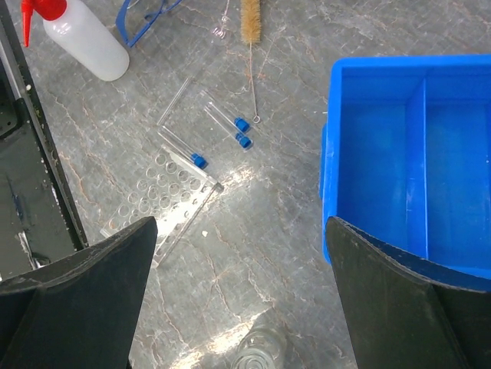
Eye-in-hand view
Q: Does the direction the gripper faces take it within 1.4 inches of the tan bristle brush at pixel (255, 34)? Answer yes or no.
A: No.
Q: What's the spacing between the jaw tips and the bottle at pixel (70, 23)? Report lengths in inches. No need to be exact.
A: 14 inches.
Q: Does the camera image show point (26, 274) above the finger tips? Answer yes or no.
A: No.
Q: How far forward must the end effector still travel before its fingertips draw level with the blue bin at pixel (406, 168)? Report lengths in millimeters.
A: 148 millimeters.
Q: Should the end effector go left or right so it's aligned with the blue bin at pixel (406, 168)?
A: Right.
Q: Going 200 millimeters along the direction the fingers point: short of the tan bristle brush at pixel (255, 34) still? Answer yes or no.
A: Yes.
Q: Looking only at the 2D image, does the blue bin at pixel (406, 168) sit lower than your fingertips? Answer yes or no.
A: No.
